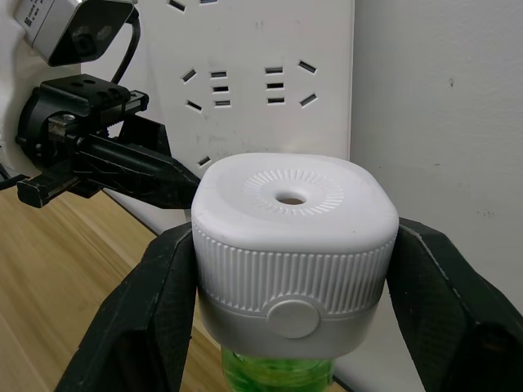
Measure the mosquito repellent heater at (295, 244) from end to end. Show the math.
Real span ~ 6.5 cm
Opposite edges: (295, 154), (295, 358)
Span in pixels = 358 - 154 = 204 px
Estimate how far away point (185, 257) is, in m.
0.082
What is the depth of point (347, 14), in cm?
11.0
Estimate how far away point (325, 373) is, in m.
0.099
